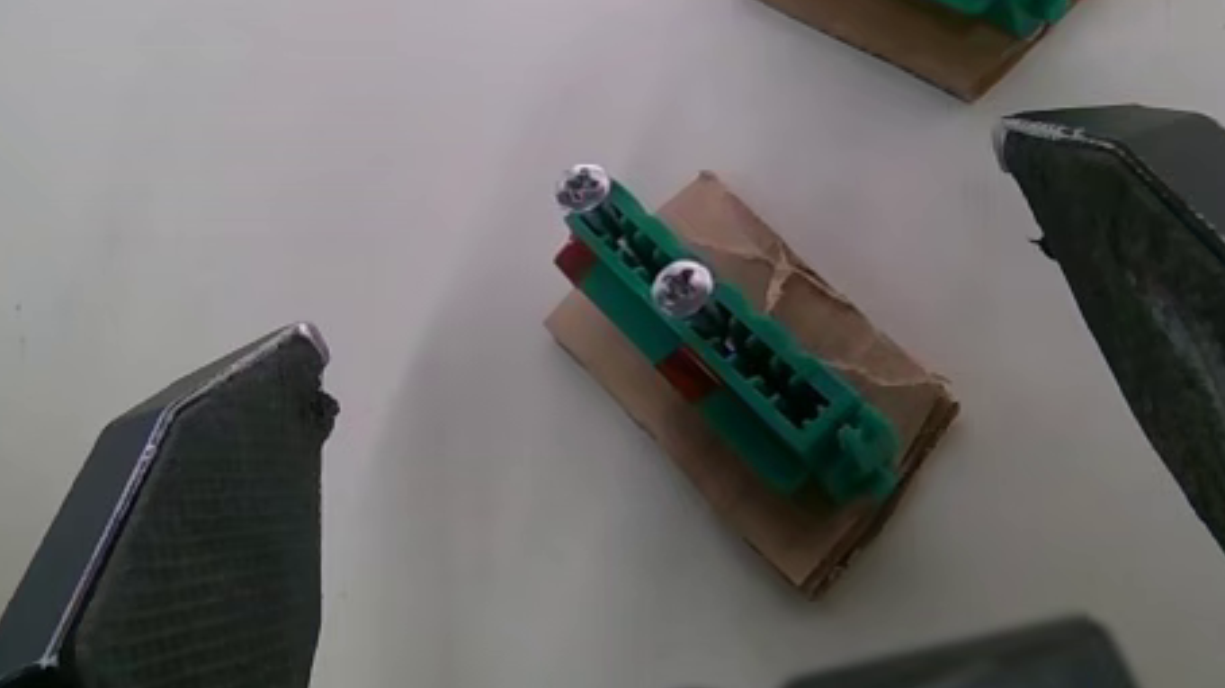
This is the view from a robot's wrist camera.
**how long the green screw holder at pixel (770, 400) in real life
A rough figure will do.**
5 cm

